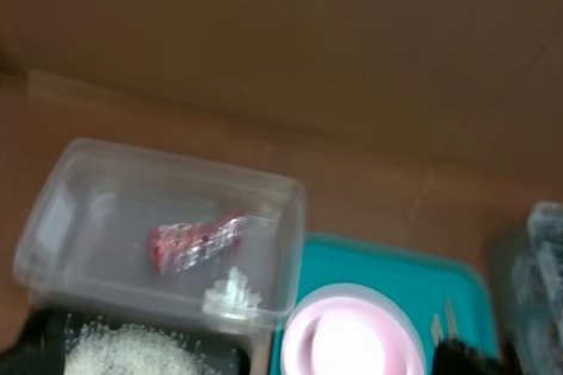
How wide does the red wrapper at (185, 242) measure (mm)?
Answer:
Roughly 53 mm.
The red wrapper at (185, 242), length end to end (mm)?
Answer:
Roughly 122 mm.
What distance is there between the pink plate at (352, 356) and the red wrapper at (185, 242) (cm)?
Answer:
Roughly 26.3 cm.
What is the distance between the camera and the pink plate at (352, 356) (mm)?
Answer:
Roughly 493 mm.
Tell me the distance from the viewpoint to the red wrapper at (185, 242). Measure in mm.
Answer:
Roughly 525 mm.
